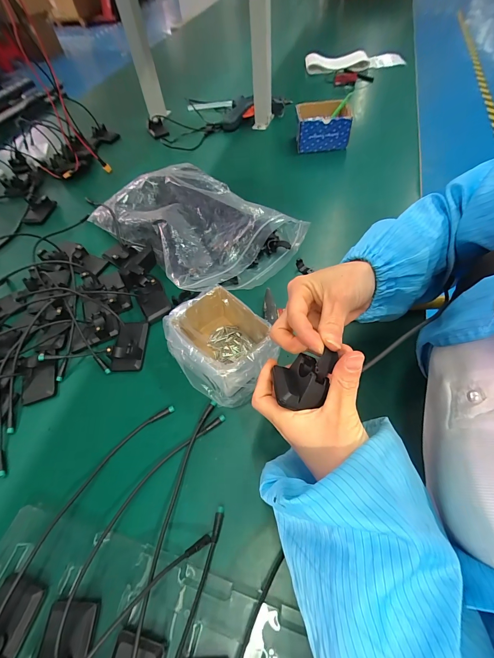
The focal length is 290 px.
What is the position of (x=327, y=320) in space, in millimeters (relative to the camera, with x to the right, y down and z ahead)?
(66, -7, 235)

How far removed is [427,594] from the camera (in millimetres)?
179

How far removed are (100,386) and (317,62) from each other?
1.288 m

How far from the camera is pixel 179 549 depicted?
30.7cm

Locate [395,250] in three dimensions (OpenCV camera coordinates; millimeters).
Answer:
(141, -75, 272)

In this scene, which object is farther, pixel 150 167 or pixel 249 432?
pixel 150 167

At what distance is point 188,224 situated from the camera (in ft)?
1.768

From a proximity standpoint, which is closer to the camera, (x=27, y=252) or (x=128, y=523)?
(x=128, y=523)

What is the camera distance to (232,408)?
0.383m

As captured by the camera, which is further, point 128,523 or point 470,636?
point 128,523

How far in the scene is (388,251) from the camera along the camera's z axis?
0.272m

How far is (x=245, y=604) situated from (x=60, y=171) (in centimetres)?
94.5

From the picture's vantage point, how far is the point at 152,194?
22.82 inches

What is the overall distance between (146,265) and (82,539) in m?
0.415

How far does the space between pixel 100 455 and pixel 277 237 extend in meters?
0.465

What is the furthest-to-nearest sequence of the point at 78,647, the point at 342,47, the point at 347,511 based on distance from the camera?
1. the point at 342,47
2. the point at 78,647
3. the point at 347,511

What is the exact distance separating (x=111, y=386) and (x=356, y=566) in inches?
14.63

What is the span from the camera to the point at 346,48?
1728 mm

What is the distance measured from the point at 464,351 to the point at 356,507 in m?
0.154

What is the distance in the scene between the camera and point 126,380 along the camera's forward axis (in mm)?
430

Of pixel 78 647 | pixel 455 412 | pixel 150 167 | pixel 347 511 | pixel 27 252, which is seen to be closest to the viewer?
pixel 347 511

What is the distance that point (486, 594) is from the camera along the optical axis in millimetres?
174

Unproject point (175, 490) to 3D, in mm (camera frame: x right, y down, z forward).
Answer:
(-83, 189, 335)
